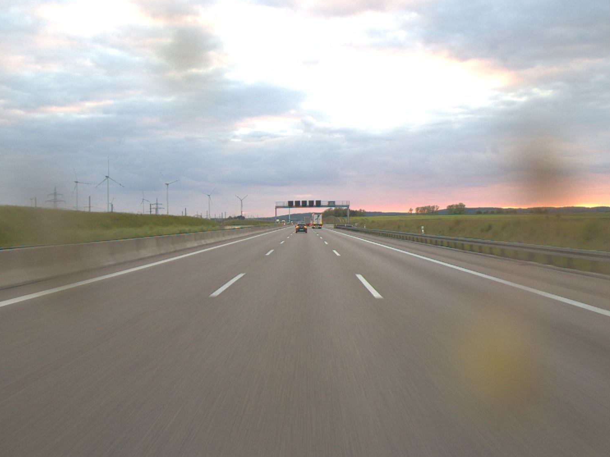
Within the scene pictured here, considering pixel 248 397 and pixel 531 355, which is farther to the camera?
pixel 531 355

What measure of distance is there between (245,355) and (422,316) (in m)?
4.04

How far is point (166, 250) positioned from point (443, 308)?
859 inches

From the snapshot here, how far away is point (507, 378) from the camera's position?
21.3 ft

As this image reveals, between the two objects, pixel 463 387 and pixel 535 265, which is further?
pixel 535 265

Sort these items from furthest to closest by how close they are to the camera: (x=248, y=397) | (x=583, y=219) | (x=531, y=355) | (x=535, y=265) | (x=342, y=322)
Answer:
(x=583, y=219), (x=535, y=265), (x=342, y=322), (x=531, y=355), (x=248, y=397)

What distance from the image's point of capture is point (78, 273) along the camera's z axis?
19.5 meters

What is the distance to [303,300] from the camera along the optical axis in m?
12.9

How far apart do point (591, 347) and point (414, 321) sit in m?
2.74

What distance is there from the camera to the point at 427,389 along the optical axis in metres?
6.09

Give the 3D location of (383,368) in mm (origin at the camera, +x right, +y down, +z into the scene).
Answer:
(813, 1379, 6856)

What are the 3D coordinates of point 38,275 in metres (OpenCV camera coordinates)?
(-6.63, 1.13, 16.74)

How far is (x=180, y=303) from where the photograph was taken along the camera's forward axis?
12371 mm

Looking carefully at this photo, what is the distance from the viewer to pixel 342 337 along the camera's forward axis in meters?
8.79

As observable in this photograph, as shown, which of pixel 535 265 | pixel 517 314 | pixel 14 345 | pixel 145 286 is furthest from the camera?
pixel 535 265

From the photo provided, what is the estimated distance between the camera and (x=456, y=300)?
13.1 m

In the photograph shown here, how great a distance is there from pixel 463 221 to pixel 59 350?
47676mm

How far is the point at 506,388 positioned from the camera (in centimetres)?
605

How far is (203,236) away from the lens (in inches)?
1727

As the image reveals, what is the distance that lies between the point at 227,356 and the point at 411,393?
2.52 meters

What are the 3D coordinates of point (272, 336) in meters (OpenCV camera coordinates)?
(-0.44, 1.37, 8.90)

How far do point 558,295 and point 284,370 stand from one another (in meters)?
9.22

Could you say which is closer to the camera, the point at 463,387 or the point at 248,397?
the point at 248,397
